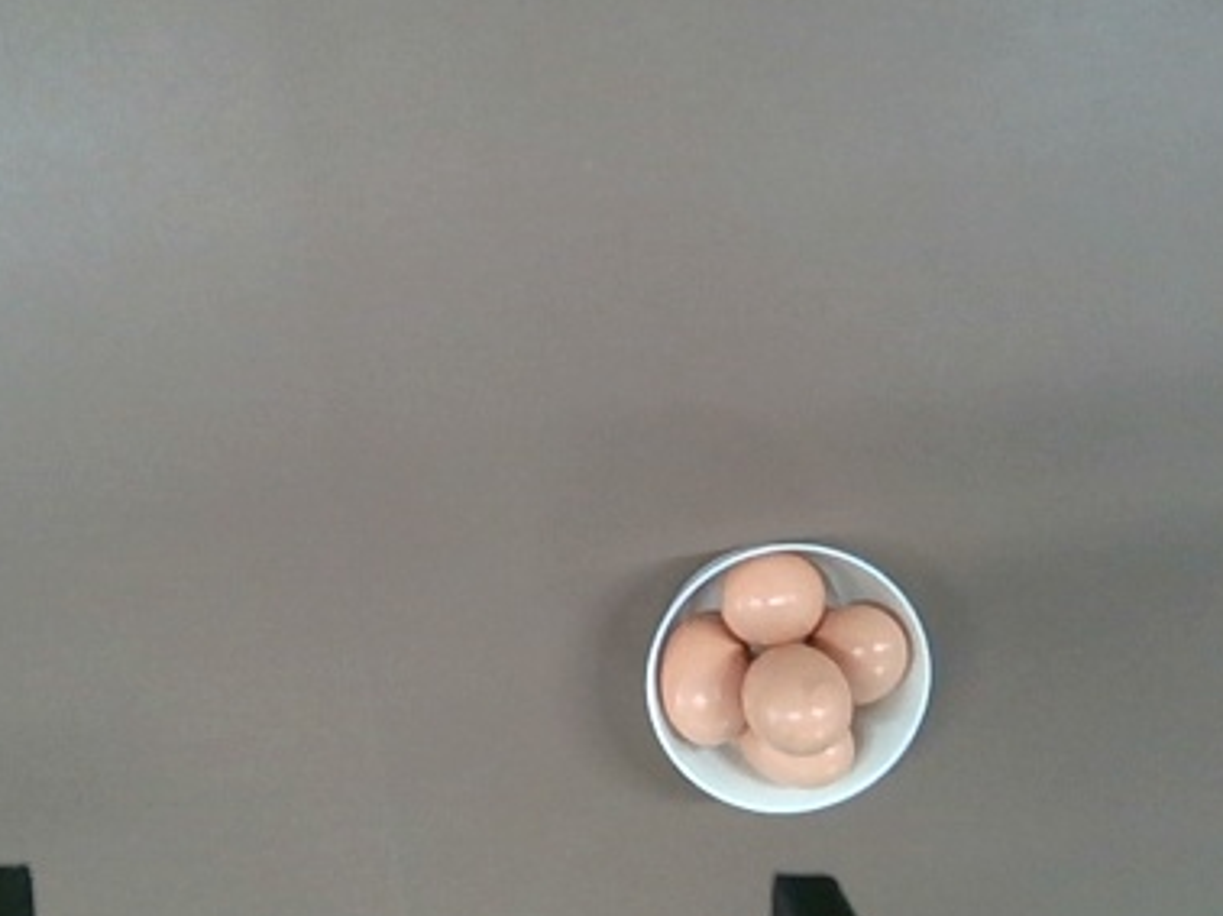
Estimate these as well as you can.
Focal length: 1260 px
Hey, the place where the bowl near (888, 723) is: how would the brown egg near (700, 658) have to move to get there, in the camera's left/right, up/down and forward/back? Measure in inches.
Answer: Right: 3.2 inches, down: 1.1 inches, forward: 0.2 inches.
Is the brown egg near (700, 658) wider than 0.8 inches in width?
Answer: Yes.
